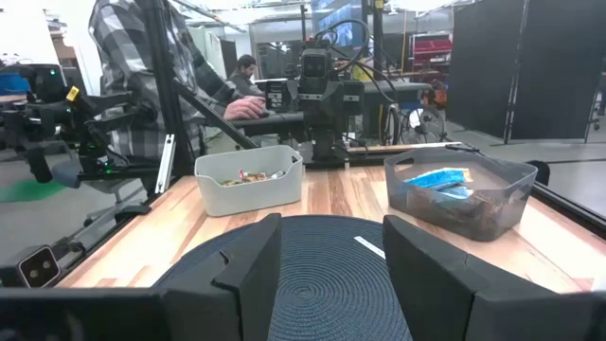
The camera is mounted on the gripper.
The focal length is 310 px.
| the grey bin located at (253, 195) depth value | 55.1 centimetres |
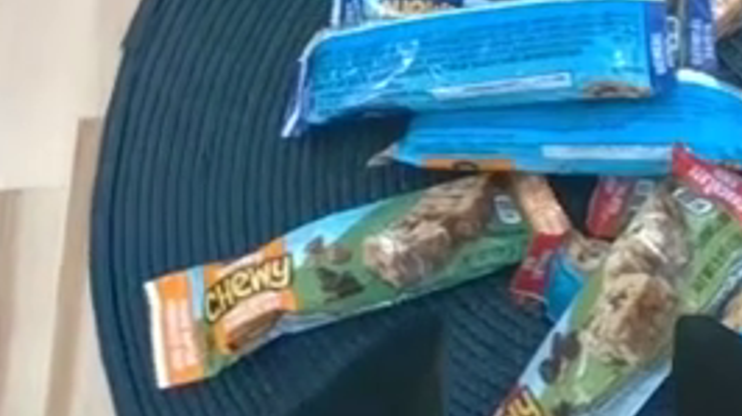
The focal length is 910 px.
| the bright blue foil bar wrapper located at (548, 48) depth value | 27.5 centimetres |
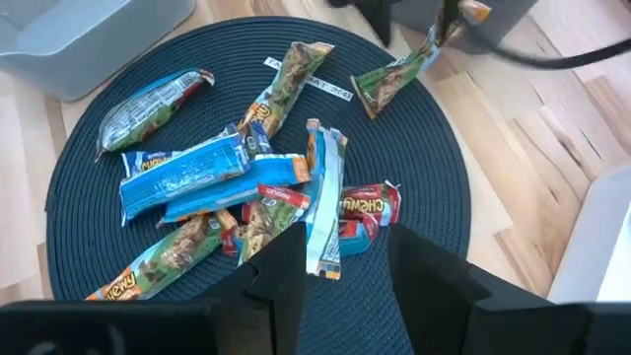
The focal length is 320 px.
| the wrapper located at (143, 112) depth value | 29.6 centimetres |
